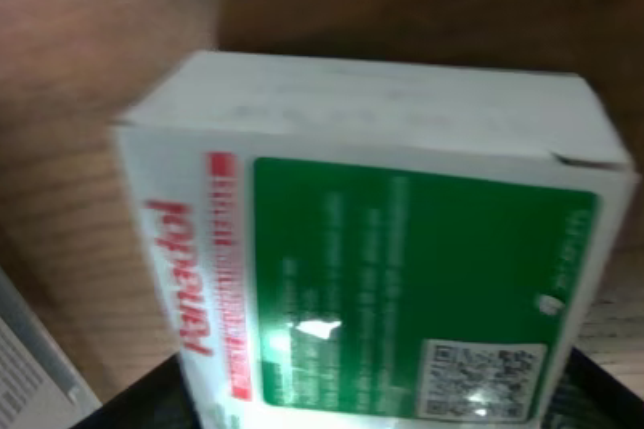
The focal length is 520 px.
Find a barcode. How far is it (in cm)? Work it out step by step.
Pixel: (479, 376)
Edges: (420, 379), (537, 384)
Apparent span = sqrt((537 - 420)^2 + (384 - 379)^2) = 117 px
Physical span ≈ 1.4 cm
Depth = focal length * physical span / apparent span = 520 * 1.4 / 117 = 6.2 cm
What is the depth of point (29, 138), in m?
0.083
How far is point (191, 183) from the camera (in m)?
0.053
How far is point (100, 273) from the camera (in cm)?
9.8
